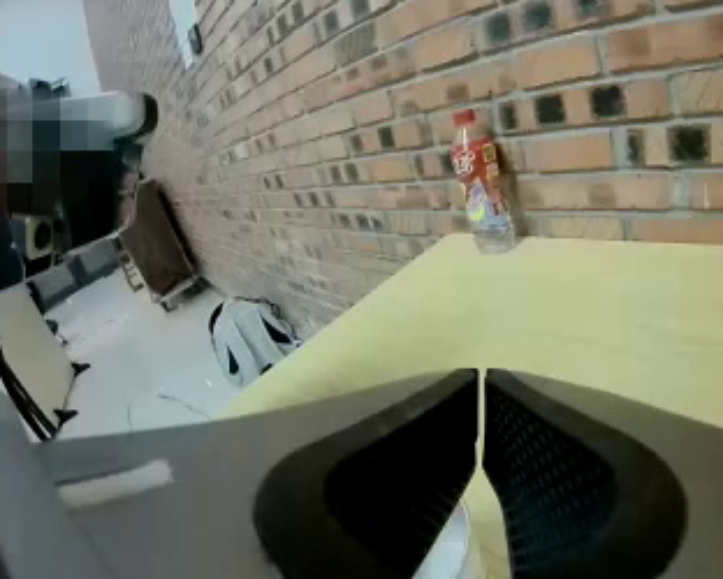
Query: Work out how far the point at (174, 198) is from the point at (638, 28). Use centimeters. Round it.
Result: Somewhere around 316 centimeters.
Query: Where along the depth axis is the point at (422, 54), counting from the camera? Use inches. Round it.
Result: Estimated at 18 inches.
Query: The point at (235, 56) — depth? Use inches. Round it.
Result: The depth is 35 inches.
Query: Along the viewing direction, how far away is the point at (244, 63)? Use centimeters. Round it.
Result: The point at (244, 63) sits about 88 centimeters away.
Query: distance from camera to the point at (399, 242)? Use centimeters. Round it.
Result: Around 76 centimeters.
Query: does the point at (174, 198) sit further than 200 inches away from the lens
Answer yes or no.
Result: No.
